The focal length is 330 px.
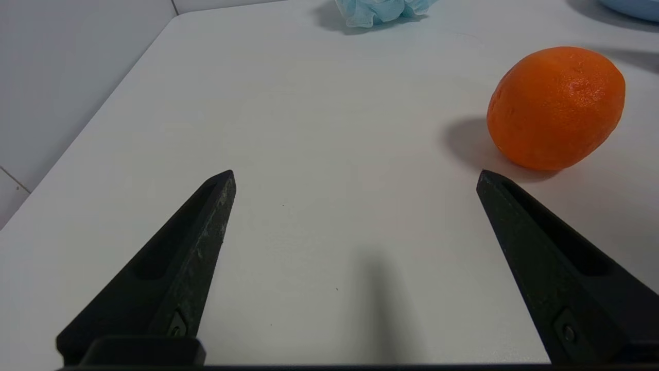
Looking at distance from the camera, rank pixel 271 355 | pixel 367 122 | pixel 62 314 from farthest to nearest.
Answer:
pixel 367 122
pixel 62 314
pixel 271 355

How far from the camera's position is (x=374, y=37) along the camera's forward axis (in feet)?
1.340

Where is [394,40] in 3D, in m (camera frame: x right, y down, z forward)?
(0.078, -0.176, 0.396)

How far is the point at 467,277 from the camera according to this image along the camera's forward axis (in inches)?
7.19

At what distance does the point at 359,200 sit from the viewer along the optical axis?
229mm

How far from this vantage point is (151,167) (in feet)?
0.906

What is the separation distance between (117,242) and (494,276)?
23.9 cm

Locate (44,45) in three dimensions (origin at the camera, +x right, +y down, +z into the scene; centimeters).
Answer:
(-26.3, -13.2, 30.4)

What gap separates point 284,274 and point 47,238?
0.586 feet

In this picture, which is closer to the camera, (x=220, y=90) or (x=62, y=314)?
(x=62, y=314)

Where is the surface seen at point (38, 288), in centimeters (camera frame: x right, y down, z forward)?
(-18.1, 6.3, 20.5)

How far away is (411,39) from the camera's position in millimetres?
394

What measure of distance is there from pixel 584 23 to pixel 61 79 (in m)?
0.565

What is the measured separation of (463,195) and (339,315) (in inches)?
4.55

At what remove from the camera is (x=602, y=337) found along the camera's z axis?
68 millimetres

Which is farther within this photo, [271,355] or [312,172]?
[312,172]

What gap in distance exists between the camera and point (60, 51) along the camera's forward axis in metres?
0.320

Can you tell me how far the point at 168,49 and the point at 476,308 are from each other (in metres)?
0.474

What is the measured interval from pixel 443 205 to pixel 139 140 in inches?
10.71

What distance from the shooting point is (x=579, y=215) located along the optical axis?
203 millimetres

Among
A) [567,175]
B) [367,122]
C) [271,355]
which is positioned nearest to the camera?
[271,355]

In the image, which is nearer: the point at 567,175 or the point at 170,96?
the point at 567,175

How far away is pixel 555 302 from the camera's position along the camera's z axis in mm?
82
